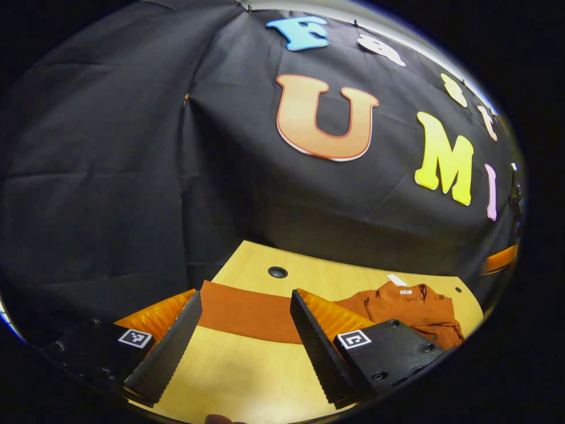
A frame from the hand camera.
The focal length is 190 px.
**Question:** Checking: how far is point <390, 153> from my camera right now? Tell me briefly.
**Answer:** The camera sees point <390, 153> at a depth of 0.466 m.

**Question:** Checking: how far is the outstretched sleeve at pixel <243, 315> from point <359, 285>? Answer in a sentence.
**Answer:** The actual distance between the outstretched sleeve at pixel <243, 315> and point <359, 285> is close to 0.348 m.

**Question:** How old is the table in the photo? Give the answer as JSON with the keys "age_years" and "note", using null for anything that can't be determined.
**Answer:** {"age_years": null, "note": "The table's age can't be told from the photo."}

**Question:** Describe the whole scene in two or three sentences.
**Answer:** A fisheye view shows a two-fingered gripper over a light wood-coloured tabletop, where a rust-orange garment lies with a long strip of its fabric stretched out to the left. Behind the table hangs a black cloth decorated with large colourful letters, including a blue F, an orange U and a yellow M.

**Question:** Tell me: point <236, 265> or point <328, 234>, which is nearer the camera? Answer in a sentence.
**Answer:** Comparing point <236, 265> and point <328, 234>, the smaller distance from the camera belongs to point <236, 265>.

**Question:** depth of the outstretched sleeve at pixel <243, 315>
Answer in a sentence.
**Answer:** The camera's distance to the outstretched sleeve at pixel <243, 315> comes out to 0.286 m.

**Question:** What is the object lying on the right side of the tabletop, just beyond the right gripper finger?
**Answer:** A rust-orange shirt

